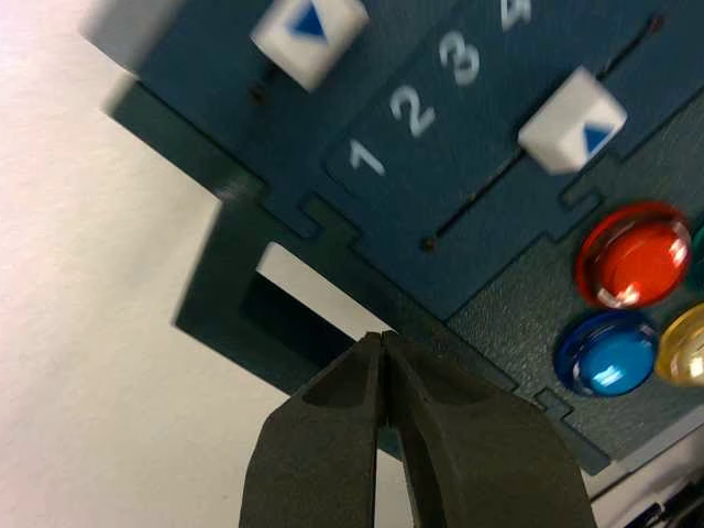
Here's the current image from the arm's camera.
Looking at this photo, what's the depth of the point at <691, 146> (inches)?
5.1 inches
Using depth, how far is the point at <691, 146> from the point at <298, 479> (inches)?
5.3 inches
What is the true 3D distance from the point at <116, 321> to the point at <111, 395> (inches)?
1.8 inches
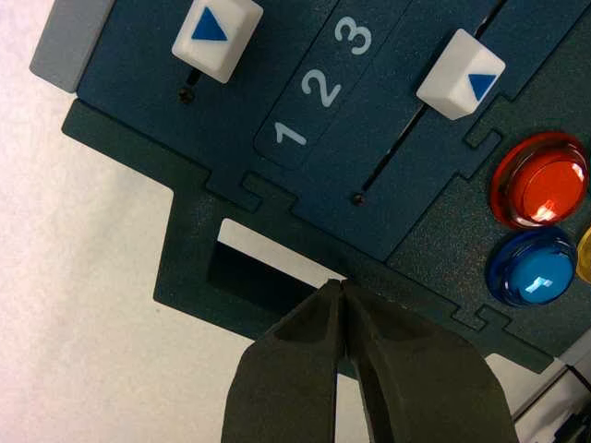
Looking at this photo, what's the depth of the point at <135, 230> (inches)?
8.3 inches
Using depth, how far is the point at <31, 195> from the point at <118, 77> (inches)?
5.0 inches
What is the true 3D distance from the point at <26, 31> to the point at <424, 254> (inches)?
7.0 inches
